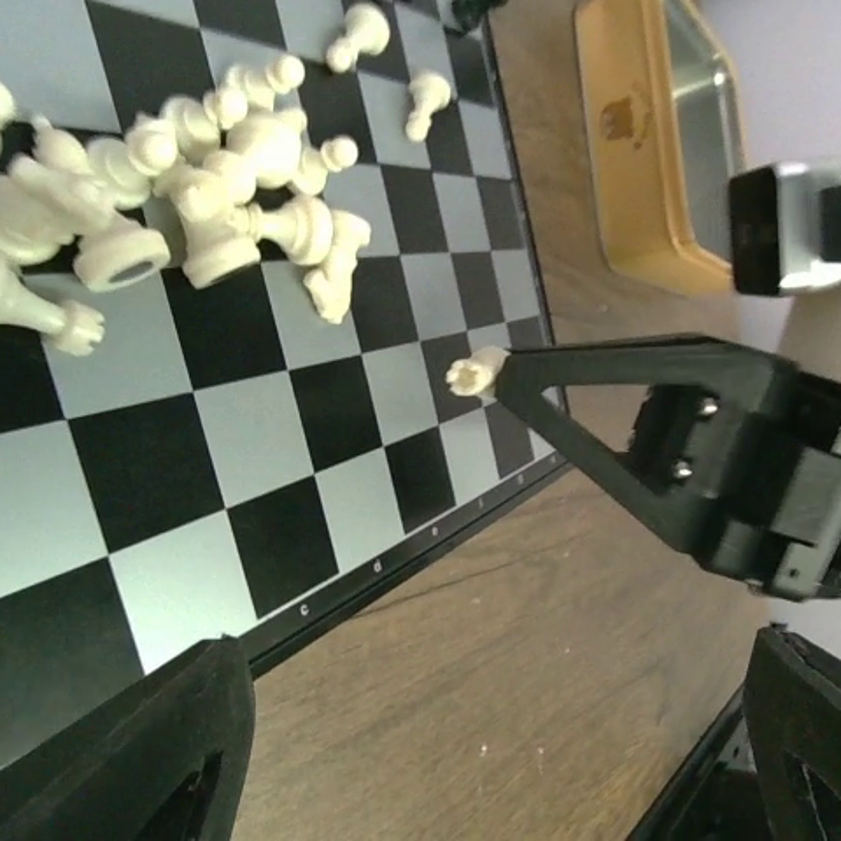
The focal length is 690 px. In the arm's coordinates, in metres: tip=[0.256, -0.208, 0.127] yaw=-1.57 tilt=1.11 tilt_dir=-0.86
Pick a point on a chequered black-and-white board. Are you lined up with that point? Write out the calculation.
Chequered black-and-white board: at (211, 477)
Spot straight below the gripper: (109, 633)
Error right in the image ≈ 0.023 m
Error up in the image ≈ 0.037 m
Image right, in the arm's axes = (cos(yaw), sin(yaw)) = (cos(-1.57), sin(-1.57)) = (0.001, -1.000)
Image up, in the arm's axes = (-sin(yaw), cos(yaw)) = (1.000, 0.001)
Move = error right * image right + error up * image up = 0.023 * (0.001, -1.000) + 0.037 * (1.000, 0.001) = (0.037, -0.023) m
New position = tip + move = (0.256, -0.208) + (0.037, -0.023) = (0.293, -0.231) m
Distance to move = sqrt(0.037^2 + (-0.023)^2) = 0.044 m
Lined up (within 0.02 m)? 0.044 >= 0.02, so no
